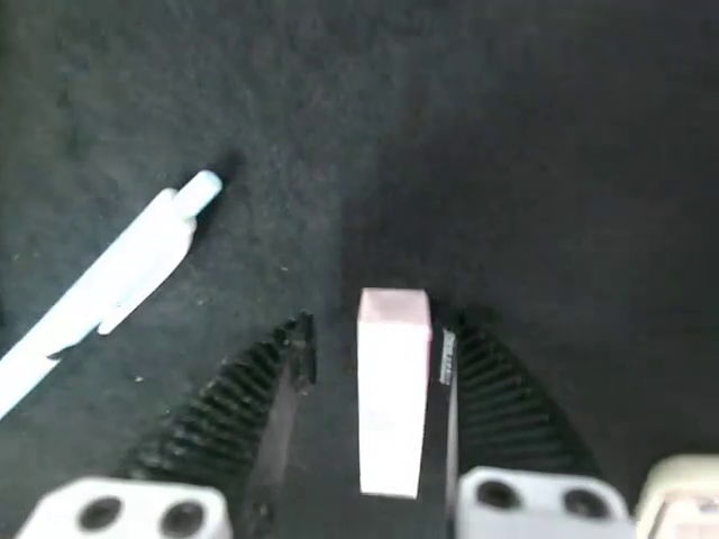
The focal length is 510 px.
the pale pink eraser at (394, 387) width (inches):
0.6
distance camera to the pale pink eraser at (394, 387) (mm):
124
